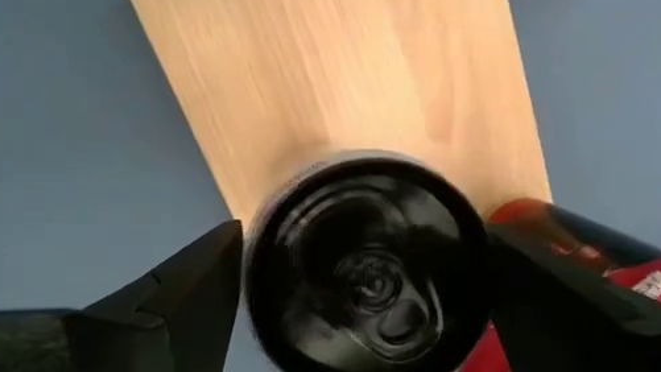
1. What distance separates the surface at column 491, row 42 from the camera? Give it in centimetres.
It's about 25.0 centimetres away.
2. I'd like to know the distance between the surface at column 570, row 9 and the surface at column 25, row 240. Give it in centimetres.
Somewhere around 38.9 centimetres.
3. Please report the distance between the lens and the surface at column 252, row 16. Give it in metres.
About 0.212 metres.
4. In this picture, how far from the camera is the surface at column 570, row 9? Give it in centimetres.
It's 30.1 centimetres away.
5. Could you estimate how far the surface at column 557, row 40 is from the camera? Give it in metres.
0.304 metres from the camera.
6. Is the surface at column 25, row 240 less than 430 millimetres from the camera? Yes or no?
yes
